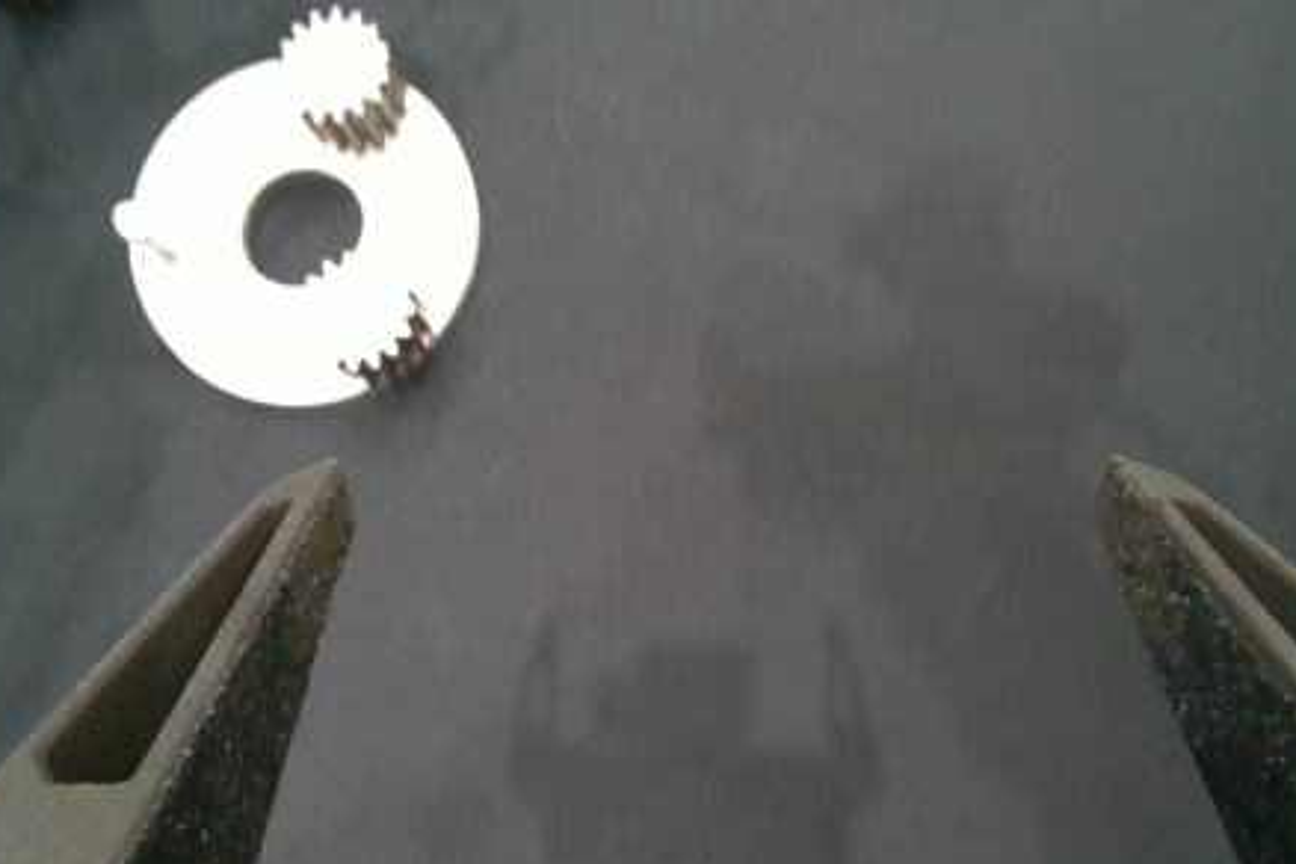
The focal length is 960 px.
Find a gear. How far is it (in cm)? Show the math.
Pixel: (335, 57)
Edge pixels: (296, 105), (388, 59)
Size in pixels = √((388 - 296)² + (105 - 59)²) = 103 px
Actual size ≈ 3.8 cm
Distance = focal length × actual size / size in pixels = 960 × 3.8 / 103 = 35.4 cm
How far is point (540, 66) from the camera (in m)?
0.379
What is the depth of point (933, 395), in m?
0.359
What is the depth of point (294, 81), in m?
0.347
